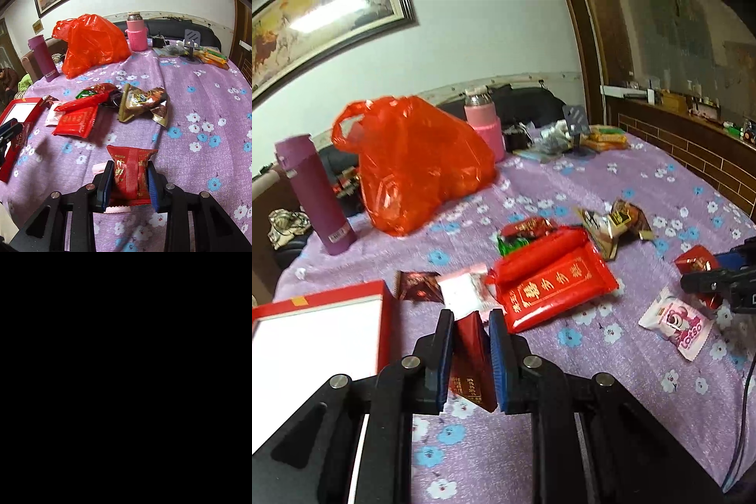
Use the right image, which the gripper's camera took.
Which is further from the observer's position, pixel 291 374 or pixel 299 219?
pixel 299 219

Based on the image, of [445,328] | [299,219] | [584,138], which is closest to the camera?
[445,328]

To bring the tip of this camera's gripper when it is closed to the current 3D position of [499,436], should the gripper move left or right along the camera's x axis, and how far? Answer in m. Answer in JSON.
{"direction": "right", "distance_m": 0.021}

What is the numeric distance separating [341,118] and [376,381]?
39.6 cm

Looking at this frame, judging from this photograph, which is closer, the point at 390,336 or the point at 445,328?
the point at 445,328

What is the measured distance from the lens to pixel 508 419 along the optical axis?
0.146m

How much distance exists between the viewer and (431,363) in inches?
2.83

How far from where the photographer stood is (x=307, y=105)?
1051 millimetres

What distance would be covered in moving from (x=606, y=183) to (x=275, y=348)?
579 mm

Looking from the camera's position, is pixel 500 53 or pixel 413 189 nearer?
pixel 413 189

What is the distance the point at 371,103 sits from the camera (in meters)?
0.266

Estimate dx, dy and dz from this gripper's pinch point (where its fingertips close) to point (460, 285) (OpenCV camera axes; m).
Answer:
(-0.023, -0.003, 0.099)

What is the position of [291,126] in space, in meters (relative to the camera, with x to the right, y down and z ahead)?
(-1.569, -0.993, 1.075)

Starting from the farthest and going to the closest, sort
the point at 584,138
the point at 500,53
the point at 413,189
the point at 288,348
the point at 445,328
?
the point at 500,53 > the point at 584,138 > the point at 413,189 > the point at 288,348 > the point at 445,328

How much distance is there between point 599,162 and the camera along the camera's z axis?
0.480 m

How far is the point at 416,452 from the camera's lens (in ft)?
0.401

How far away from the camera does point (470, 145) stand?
0.394 metres

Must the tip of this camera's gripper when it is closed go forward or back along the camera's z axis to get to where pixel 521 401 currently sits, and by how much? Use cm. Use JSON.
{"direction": "back", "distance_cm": 6.7}

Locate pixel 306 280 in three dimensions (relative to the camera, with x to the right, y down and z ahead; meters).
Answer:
(-0.300, 0.043, 0.271)

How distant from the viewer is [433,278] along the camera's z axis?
244mm

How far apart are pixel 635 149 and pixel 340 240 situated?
699 mm

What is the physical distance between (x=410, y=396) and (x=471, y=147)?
16.07 inches

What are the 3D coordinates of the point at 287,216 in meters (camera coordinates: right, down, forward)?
(-1.181, -0.206, 0.905)

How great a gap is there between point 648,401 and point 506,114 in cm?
163.6

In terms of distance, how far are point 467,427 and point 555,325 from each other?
0.383 feet

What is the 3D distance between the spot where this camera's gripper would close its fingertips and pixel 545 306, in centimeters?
9.1

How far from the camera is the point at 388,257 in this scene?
29.2 cm
